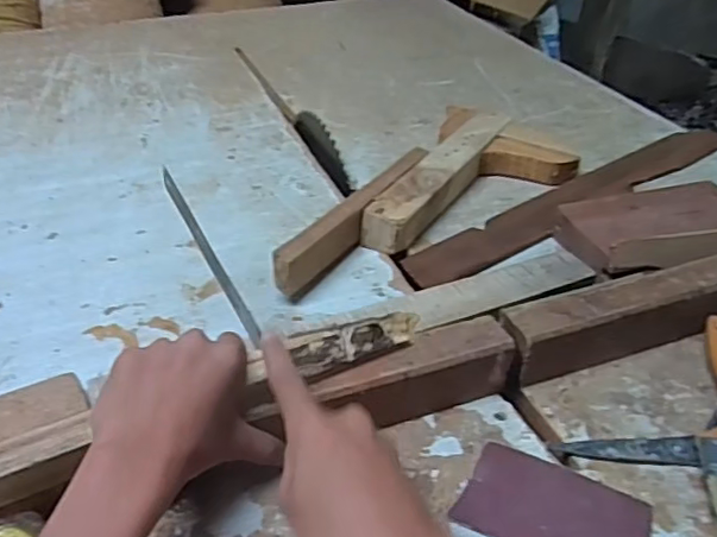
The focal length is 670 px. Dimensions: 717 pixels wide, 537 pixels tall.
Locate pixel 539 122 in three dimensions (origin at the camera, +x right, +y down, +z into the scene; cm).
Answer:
(22.3, -18.0, 84.8)

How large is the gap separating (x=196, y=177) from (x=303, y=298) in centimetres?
24.2

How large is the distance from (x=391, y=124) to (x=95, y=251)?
412 mm

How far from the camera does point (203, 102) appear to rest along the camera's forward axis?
891 millimetres

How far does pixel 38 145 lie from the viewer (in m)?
0.772

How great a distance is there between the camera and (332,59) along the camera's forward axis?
3.403ft

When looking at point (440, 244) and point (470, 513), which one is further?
point (440, 244)

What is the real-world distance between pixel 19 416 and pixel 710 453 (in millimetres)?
431

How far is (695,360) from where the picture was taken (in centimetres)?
51.6

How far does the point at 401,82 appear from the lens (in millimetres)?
968

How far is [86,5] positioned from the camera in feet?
5.322

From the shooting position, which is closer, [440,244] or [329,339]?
[329,339]

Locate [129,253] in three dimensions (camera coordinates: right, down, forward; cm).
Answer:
(-21.2, -1.4, 61.3)

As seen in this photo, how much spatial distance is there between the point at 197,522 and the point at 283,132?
531mm

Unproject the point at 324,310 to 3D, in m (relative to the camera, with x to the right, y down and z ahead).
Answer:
(-0.029, 0.035, 0.551)

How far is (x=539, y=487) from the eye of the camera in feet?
1.357

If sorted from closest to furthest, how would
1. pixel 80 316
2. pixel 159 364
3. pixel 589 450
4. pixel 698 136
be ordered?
pixel 159 364
pixel 589 450
pixel 80 316
pixel 698 136

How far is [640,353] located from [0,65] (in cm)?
95.3

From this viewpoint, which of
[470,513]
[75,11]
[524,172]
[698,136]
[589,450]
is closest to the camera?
[470,513]

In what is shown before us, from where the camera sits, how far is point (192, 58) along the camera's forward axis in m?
1.015

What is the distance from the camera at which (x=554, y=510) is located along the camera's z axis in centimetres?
40.1

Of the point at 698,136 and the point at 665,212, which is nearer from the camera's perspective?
the point at 665,212

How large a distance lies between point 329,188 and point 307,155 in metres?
0.084
